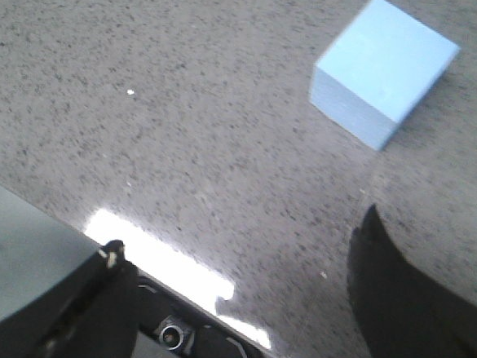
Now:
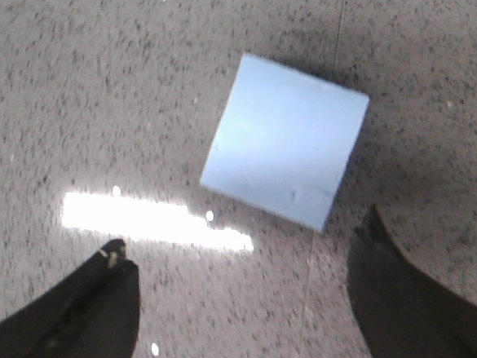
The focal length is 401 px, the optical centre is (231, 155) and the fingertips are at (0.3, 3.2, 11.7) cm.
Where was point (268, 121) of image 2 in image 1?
[380, 41]
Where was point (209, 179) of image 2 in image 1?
[325, 65]
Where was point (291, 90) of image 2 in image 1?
[402, 26]
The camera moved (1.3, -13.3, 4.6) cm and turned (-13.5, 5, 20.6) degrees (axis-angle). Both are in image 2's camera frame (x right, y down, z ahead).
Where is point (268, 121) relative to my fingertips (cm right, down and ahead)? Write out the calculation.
Match in image 1: (380, 41)
Lens distortion: small
With the camera's turn undone = (380, 41) rotated by (13.5, -5, -20.6) degrees = (285, -110)
Shift in y = -110 - 121 = -231 px
Pixels from centre = -110 - 155 = -265 px
Depth = (focal length × move down - pixels from centre × move ahead) / shift = (401 × (-13.3) - (-265) × 4.6) / (-231) = (-5333.3 - (-1219)) / (-231) = -4114.3 / (-231) = 17.8 cm
Right of the camera = (x - centre x) × depth / focal length = (268 - 231) × 17.8 / 401 = 1.6 cm
Down from the camera = (y - centre y) × depth / focal length = (121 - 155) × 17.8 / 401 = -1.5 cm
From the fingertips = (right, down, depth) - fingertips = (1.6, -1.5, 17.8) - (0.3, 3.2, 11.7) = (1.3, -4.7, 6.1) cm
Between the fingers? no
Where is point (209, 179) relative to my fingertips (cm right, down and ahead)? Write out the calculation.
Match in image 1: (325, 65)
Lens distortion: small
With the camera's turn undone = (325, 65) rotated by (13.5, -5, -20.6) degrees = (238, -62)
Shift in y = -62 - 179 = -241 px
Pixels from centre = -62 - 155 = -217 px
Depth = (focal length × move down - pixels from centre × move ahead) / shift = (401 × (-13.3) - (-217) × 4.6) / (-241) = (-5333.3 - (-998.2)) / (-241) = -4335.1 / (-241) = 18.0 cm
Right of the camera = (x - centre x) × depth / focal length = (209 - 231) × 18.0 / 401 = -1.0 cm
Down from the camera = (y - centre y) × depth / focal length = (179 - 155) × 18.0 / 401 = 1.1 cm
From the fingertips = (right, down, depth) - fingertips = (-1.0, 1.1, 18.0) - (0.3, 3.2, 11.7) = (-1.3, -2.1, 6.3) cm
Between the fingers? no
